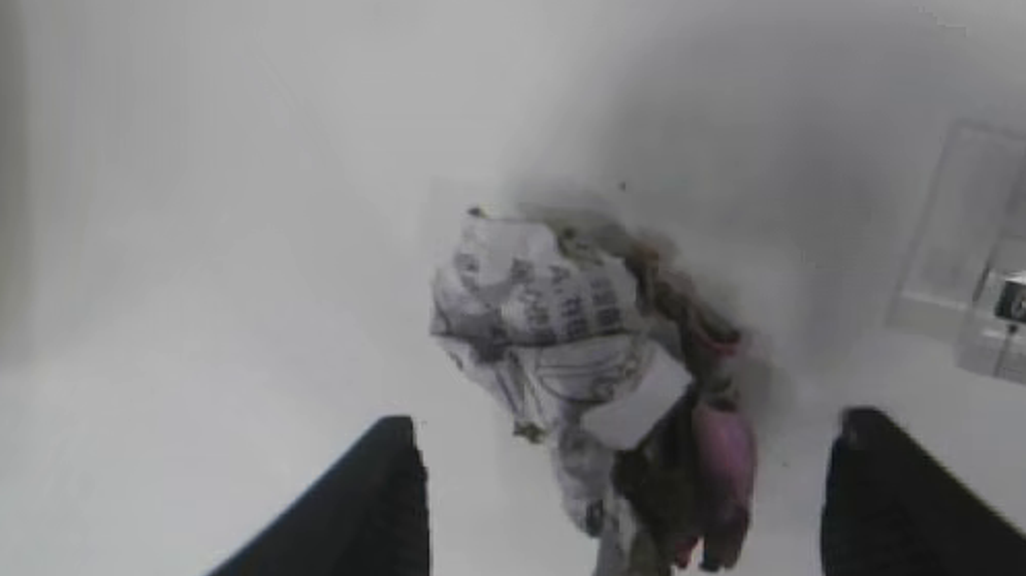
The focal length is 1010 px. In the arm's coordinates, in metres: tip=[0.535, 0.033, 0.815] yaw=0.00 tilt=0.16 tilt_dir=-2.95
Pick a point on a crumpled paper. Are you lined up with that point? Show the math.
Crumpled paper: pixel (595, 424)
Spot straight below the gripper: (619, 442)
Offset right in the picture: about -0.003 m
Offset up in the picture: about 0.004 m
Picture right, in the arm's axes = (cos(yaw), sin(yaw)) = (cos(0.00), sin(0.00)) = (1.000, 0.000)
Picture up, in the arm's axes = (-sin(yaw), cos(yaw)) = (0.000, 1.000)
Move = offset right * picture right + offset up * picture up = -0.003 * (1.000, 0.000) + 0.004 * (0.000, 1.000) = (-0.003, 0.004) m
New position = tip + move = (0.535, 0.033) + (-0.003, 0.004) = (0.532, 0.037) m
Length of the move = sqrt((-0.003)^2 + 0.004^2) = 0.005 m
Lined up (within 0.02 m)? 0.005 < 0.02, so yes
